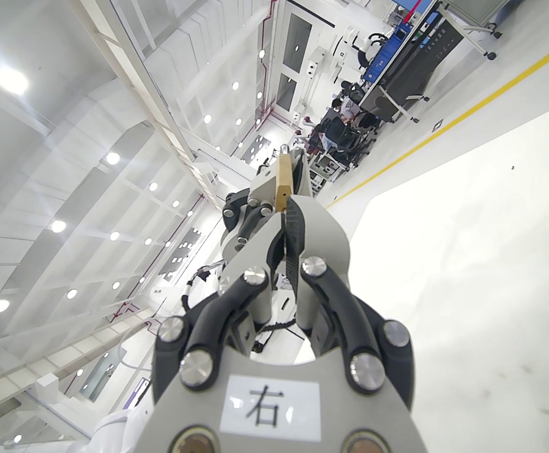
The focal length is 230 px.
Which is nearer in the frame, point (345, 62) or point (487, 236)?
point (487, 236)

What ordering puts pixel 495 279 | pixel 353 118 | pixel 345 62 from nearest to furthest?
1. pixel 495 279
2. pixel 345 62
3. pixel 353 118

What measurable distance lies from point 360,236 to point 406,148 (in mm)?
2375

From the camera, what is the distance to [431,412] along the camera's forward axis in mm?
222

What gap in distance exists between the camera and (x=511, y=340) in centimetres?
18.8

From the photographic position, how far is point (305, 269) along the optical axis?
8.5 centimetres

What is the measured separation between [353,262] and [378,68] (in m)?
2.749

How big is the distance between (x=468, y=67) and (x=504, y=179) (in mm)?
2685

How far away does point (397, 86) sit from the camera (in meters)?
2.510

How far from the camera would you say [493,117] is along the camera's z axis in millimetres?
1345

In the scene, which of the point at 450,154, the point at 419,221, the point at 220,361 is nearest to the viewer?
the point at 220,361

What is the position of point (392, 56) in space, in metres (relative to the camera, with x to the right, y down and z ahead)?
(1.158, -1.656, 2.084)

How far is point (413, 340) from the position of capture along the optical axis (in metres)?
0.293

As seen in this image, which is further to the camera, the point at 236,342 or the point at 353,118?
the point at 353,118

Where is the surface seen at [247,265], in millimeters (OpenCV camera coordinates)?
(-11, 16, 96)

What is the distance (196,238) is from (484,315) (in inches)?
247.52

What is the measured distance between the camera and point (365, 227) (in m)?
0.616

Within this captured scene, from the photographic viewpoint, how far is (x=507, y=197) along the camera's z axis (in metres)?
0.259

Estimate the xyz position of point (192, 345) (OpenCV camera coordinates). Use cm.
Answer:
(-2.3, 3.3, 6.5)

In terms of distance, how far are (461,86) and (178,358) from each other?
2871 mm

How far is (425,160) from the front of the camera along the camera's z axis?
6.320ft

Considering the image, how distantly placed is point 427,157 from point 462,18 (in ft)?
4.415

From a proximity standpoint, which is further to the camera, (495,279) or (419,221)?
(419,221)
